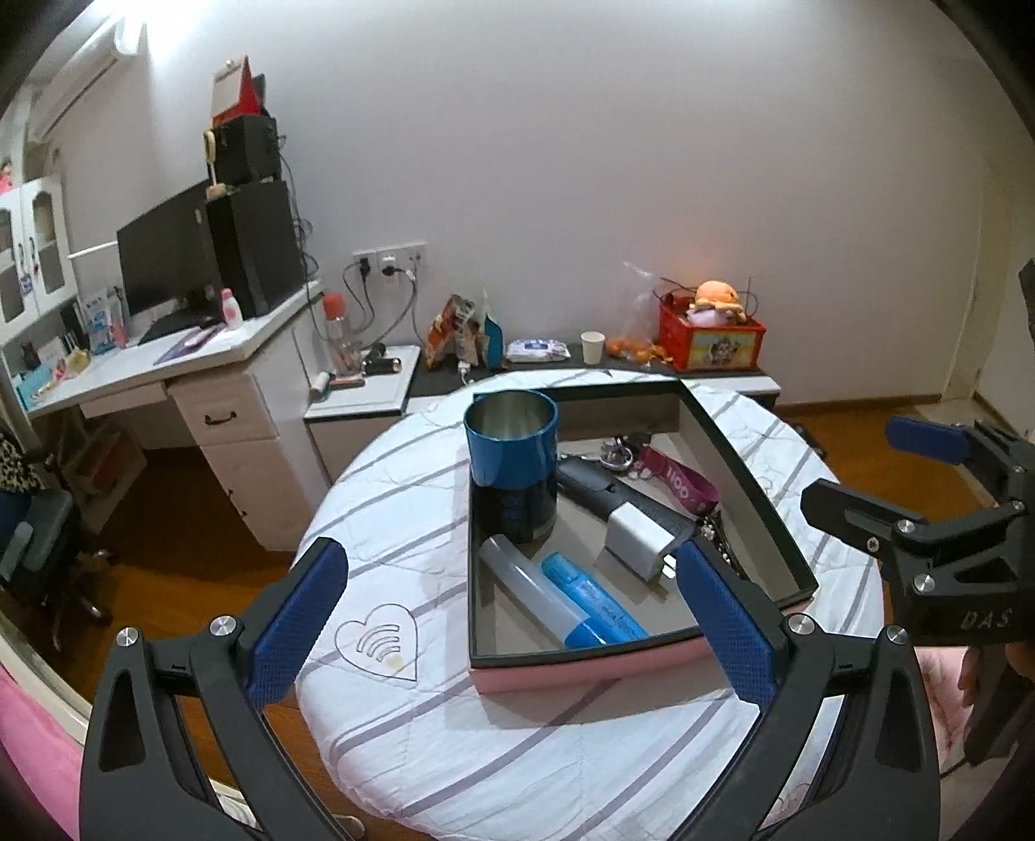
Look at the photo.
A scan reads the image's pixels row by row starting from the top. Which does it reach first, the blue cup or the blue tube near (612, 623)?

the blue cup

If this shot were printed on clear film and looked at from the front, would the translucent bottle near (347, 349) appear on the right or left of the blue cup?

left

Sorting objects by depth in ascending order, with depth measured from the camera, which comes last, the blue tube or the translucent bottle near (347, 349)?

the translucent bottle

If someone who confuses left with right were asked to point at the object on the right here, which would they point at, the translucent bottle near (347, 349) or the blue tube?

the translucent bottle

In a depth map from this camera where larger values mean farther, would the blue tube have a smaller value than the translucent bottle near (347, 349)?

yes

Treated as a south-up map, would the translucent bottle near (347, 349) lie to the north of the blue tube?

no

